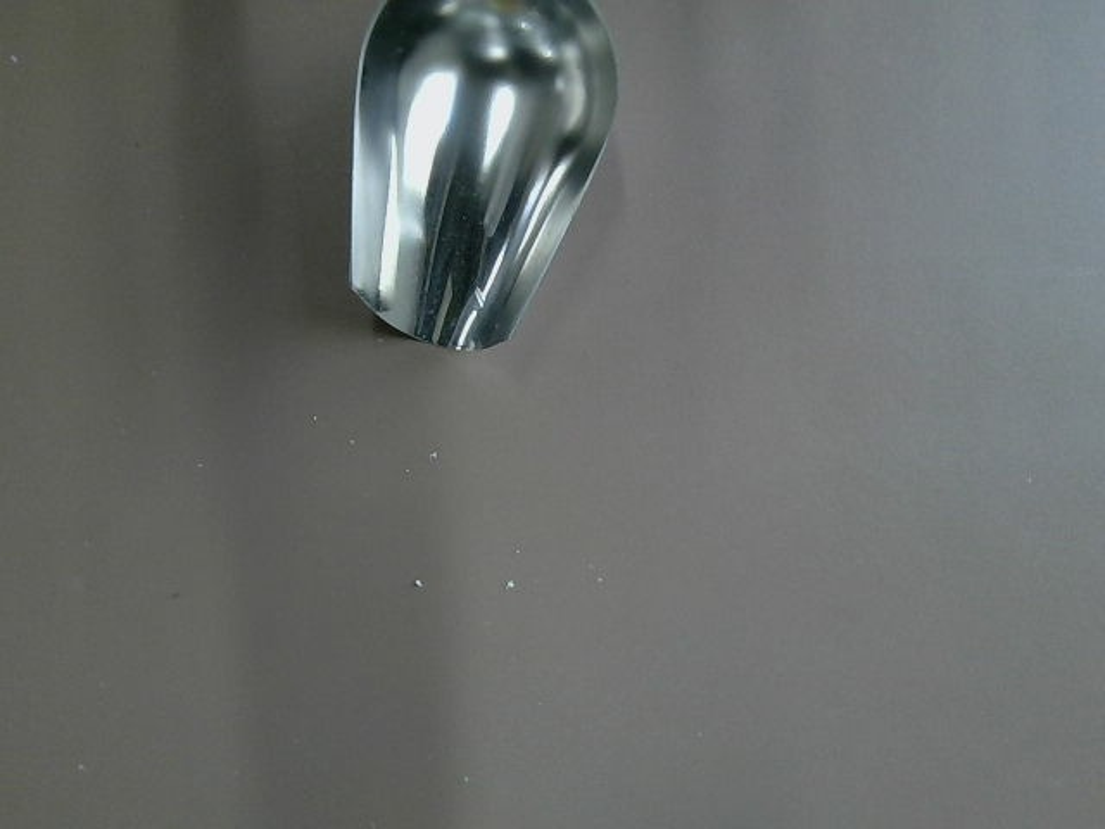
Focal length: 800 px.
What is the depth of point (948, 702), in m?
0.336
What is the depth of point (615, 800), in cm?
34.3
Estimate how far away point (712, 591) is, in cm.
33.8
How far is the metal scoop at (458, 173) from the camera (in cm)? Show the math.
True size ≈ 9.0 cm
Edges: (355, 170), (589, 177)
Size in the image = √((589 − 355)² + (177 − 170)²) = 234 px
Distance from the camera = focal length × true size / size in the image = 800 × 9.0 / 234 = 30.8 cm
